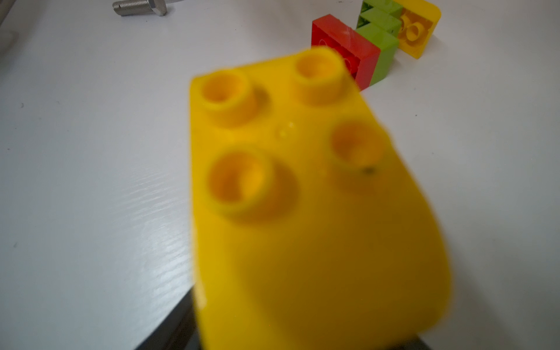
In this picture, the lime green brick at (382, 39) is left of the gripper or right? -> Right, no doubt.
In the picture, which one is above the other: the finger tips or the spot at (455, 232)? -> In the picture, the spot at (455, 232) is above the finger tips.
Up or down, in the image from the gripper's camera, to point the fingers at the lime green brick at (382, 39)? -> Shift up, then it points at the lime green brick at (382, 39).
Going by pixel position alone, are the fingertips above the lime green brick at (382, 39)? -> Nope.
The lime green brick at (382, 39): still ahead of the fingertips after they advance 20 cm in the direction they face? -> Nope
